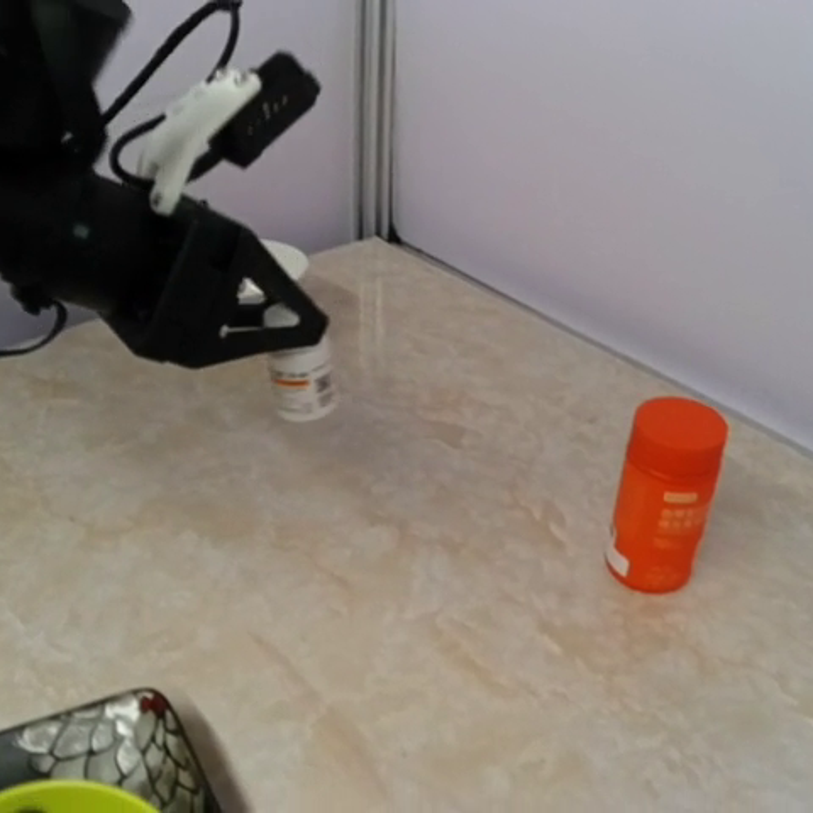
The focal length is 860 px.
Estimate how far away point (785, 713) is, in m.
0.420
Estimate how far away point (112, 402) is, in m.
0.643
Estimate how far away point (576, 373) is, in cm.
70.7
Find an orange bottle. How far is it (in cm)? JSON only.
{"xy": [678, 436], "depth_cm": 44.6}
